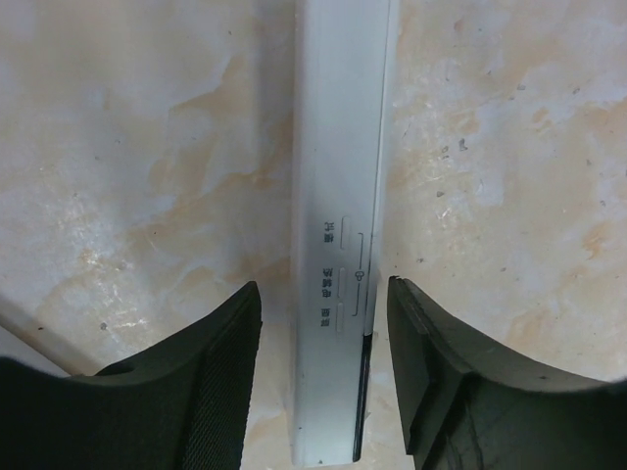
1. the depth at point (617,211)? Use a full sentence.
From the viewpoint of this photo, point (617,211) is 166 millimeters away.
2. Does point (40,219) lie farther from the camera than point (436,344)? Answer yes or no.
Yes
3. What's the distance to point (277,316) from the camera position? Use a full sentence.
From where the picture was taken, point (277,316) is about 159 millimeters away.
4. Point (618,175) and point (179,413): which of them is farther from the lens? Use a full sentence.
When point (618,175) and point (179,413) are compared by camera distance, the farther is point (618,175).
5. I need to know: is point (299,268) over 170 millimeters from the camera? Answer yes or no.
No
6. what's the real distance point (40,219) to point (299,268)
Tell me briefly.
Straight-line distance, point (40,219) to point (299,268): 86 millimeters.
